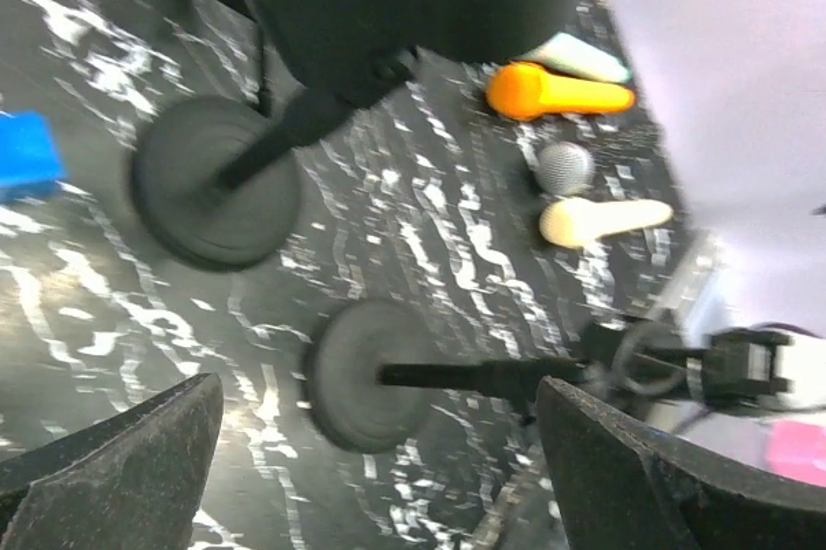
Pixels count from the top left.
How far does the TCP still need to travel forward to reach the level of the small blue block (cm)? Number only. 14
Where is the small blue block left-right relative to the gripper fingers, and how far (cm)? left 17
